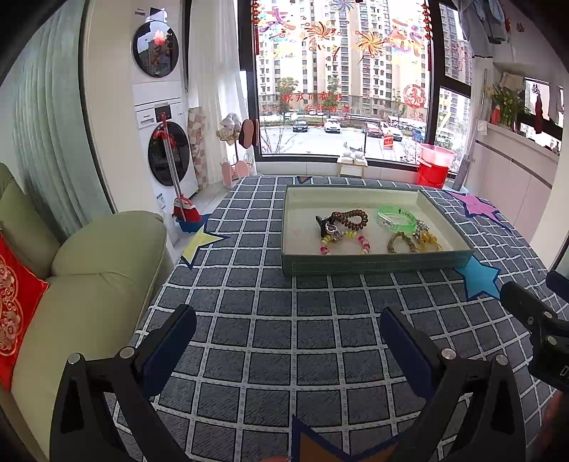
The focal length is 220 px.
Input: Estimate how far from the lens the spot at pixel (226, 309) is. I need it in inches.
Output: 9.1 inches
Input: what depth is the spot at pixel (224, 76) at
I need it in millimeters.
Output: 1472 millimeters
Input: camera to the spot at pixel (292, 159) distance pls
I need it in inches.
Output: 79.2 inches
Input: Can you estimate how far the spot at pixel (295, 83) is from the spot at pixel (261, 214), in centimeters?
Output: 185.9 centimeters
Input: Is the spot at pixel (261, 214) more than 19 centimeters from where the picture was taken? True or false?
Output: true
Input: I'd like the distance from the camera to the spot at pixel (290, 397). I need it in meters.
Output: 0.153 meters
